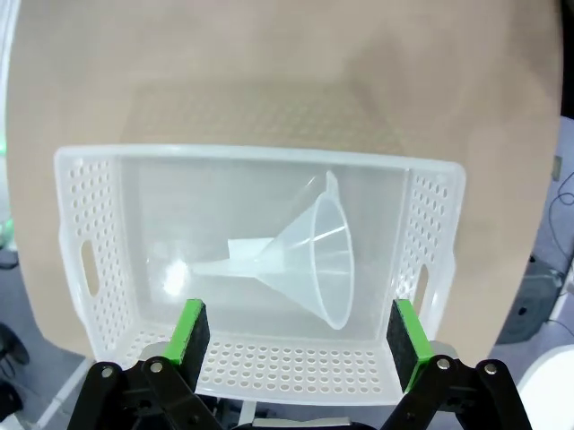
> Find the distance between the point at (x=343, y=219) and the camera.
27.2 centimetres
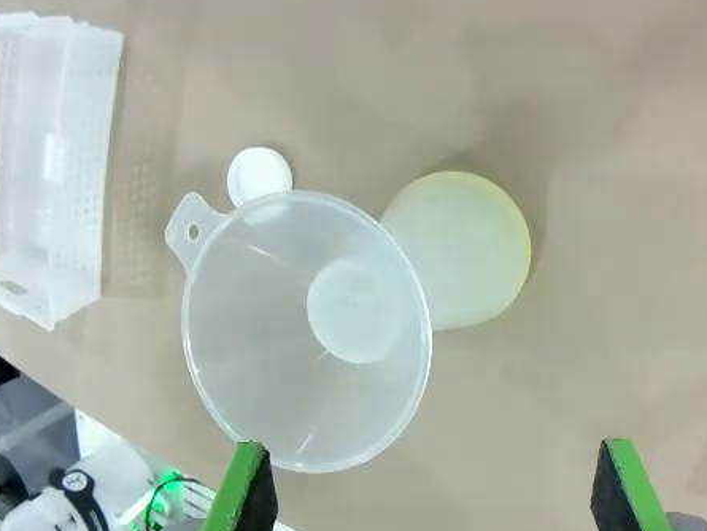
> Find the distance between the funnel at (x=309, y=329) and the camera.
25.3 centimetres
